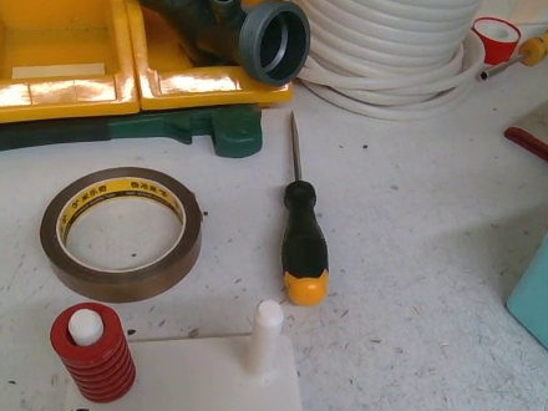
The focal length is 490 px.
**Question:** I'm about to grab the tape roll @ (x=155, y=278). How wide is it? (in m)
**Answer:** 0.097m

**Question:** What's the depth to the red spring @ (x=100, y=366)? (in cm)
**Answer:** 21.4cm

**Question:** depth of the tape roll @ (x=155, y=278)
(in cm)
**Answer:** 28.8cm

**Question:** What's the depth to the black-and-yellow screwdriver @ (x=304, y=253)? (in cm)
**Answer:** 29.7cm

